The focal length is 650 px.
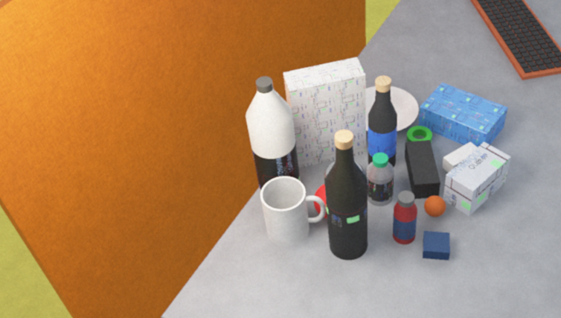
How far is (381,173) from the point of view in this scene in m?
1.285

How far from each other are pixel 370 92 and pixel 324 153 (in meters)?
0.237

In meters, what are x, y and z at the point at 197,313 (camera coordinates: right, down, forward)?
(-0.155, 0.289, 1.215)

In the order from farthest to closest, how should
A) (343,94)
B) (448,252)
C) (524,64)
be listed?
(524,64) > (343,94) > (448,252)

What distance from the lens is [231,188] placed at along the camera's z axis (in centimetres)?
198.4

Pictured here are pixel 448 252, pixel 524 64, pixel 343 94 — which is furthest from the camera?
pixel 524 64

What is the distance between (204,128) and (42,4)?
0.663 metres

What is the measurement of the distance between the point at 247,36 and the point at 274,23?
0.149 m

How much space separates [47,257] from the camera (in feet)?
4.464

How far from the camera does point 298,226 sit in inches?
49.75

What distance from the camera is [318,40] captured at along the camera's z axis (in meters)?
2.214

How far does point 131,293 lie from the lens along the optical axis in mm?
1680

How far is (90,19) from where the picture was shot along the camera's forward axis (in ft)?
4.131

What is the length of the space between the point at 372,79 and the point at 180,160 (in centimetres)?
53.5

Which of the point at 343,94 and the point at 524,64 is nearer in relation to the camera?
the point at 343,94

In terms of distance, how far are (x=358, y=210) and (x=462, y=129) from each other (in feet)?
1.281

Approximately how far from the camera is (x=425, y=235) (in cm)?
125.4

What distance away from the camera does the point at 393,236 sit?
50.36 inches

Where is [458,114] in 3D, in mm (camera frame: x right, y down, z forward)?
(390, -98, 1423)

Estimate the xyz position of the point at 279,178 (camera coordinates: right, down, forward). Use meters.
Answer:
(-0.002, 0.038, 1.275)

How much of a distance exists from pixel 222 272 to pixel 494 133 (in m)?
0.662

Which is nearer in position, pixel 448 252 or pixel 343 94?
pixel 448 252
